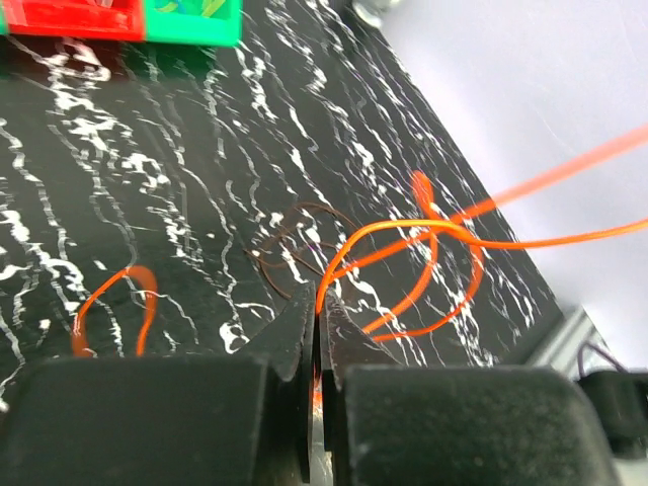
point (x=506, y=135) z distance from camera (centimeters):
72.7
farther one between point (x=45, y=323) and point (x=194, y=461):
point (x=45, y=323)
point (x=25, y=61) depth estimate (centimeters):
37.0
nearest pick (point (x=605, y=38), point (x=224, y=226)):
point (x=224, y=226)
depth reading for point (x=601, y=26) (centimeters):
59.4
